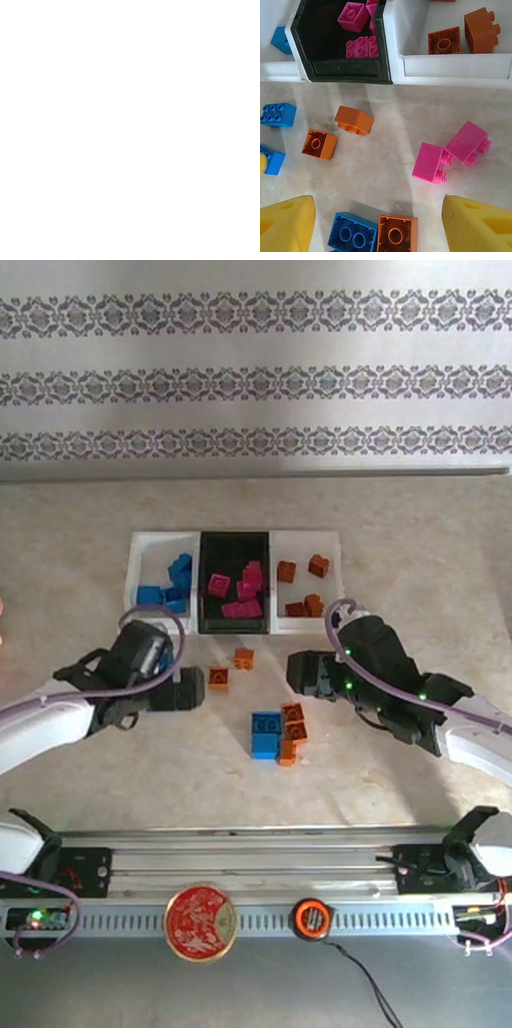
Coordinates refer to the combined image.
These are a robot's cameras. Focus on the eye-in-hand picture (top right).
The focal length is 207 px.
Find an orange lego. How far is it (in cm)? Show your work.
Pixel: (397, 235)
Edge pixels: (377, 233), (416, 234)
Span in pixels = √((416 - 377)² + (234 - 233)²) = 39 px
Real span ≈ 3.4 cm
Depth = focal length × real span / span in pixels = 207 × 3.4 / 39 = 18.0 cm
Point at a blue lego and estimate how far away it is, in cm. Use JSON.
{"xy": [352, 234], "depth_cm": 19.7}
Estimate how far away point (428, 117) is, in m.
0.222
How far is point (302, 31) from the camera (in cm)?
24.3
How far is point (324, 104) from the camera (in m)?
0.291
